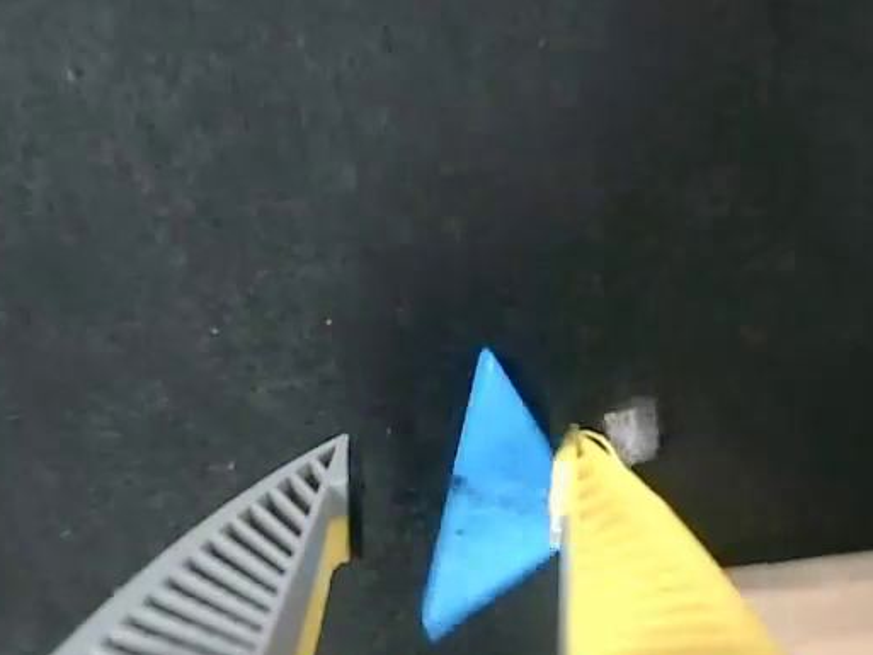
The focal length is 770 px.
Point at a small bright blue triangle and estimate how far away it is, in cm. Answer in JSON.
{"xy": [490, 485], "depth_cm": 12.0}
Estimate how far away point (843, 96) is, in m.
0.110
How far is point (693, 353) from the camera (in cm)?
11.6
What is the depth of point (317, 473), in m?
0.119
